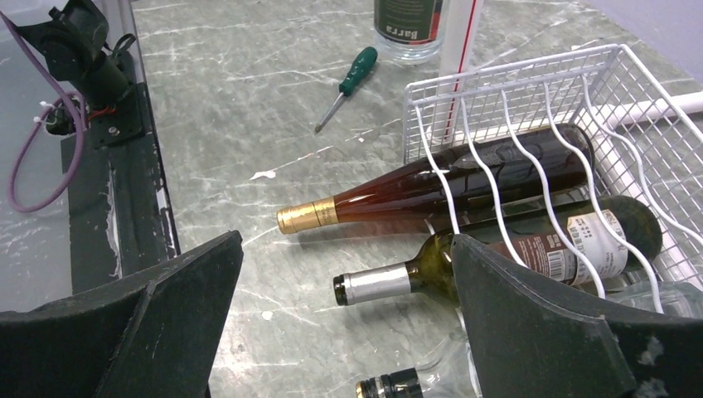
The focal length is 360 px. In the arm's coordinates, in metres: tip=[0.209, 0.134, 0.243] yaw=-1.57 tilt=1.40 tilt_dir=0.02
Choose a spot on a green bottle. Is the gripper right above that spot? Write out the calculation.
Green bottle: pixel (423, 274)
Going straight down, the gripper lands at: (370, 337)
Gap right in the picture: about 0.051 m
Gap up in the picture: about 0.044 m
Picture right, in the arm's axes = (cos(yaw), sin(yaw)) = (cos(-1.57), sin(-1.57)) = (0.001, -1.000)
Picture up, in the arm's axes = (-sin(yaw), cos(yaw)) = (1.000, 0.001)
Move = gap right * picture right + gap up * picture up = 0.051 * (0.001, -1.000) + 0.044 * (1.000, 0.001) = (0.044, -0.051) m
New position = tip + move = (0.209, 0.134) + (0.044, -0.051) = (0.253, 0.083) m
Distance to move = sqrt(0.044^2 + (-0.051)^2) = 0.067 m
Lined up (within 0.02 m)? 0.067 >= 0.02, so no
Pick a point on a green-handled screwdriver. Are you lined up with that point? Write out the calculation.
Green-handled screwdriver: pixel (365, 61)
Going straight down, the gripper lands at: (370, 337)
Gap right in the picture: about -0.002 m
Gap up in the picture: about 0.370 m
Picture right, in the arm's axes = (cos(yaw), sin(yaw)) = (cos(-1.57), sin(-1.57)) = (0.001, -1.000)
Picture up, in the arm's axes = (-sin(yaw), cos(yaw)) = (1.000, 0.001)
Move = gap right * picture right + gap up * picture up = -0.002 * (0.001, -1.000) + 0.370 * (1.000, 0.001) = (0.370, 0.002) m
New position = tip + move = (0.209, 0.134) + (0.370, 0.002) = (0.579, 0.136) m
Distance to move = sqrt(0.370^2 + 0.002^2) = 0.370 m
Lined up (within 0.02 m)? 0.370 >= 0.02, so no
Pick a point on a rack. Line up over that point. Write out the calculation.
Rack: pixel (589, 87)
Going straight down, the gripper lands at: (370, 337)
Gap right in the picture: about 0.225 m
Gap up in the picture: about 0.214 m
Picture right, in the arm's axes = (cos(yaw), sin(yaw)) = (cos(-1.57), sin(-1.57)) = (0.001, -1.000)
Picture up, in the arm's axes = (-sin(yaw), cos(yaw)) = (1.000, 0.001)
Move = gap right * picture right + gap up * picture up = 0.225 * (0.001, -1.000) + 0.214 * (1.000, 0.001) = (0.214, -0.225) m
New position = tip + move = (0.209, 0.134) + (0.214, -0.225) = (0.423, -0.091) m
Distance to move = sqrt(0.214^2 + (-0.225)^2) = 0.311 m
Already lined up (within 0.02 m)? 0.311 >= 0.02, so no
